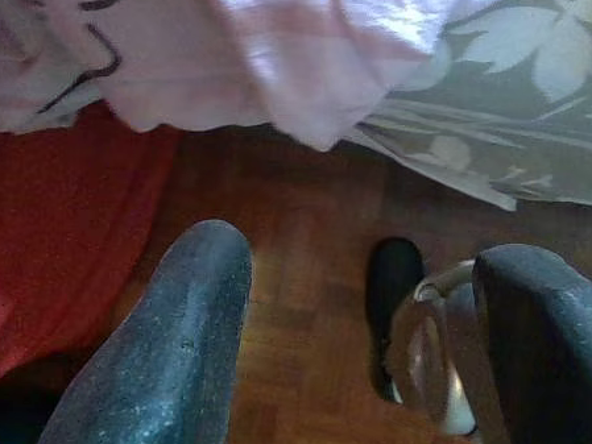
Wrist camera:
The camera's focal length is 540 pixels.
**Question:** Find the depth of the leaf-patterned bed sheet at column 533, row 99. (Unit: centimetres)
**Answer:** 25

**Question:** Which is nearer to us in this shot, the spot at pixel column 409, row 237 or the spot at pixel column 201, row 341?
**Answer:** spot at pixel column 201, row 341

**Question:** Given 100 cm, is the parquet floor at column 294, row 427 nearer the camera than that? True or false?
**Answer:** True

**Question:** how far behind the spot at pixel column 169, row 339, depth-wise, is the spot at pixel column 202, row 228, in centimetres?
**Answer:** 3

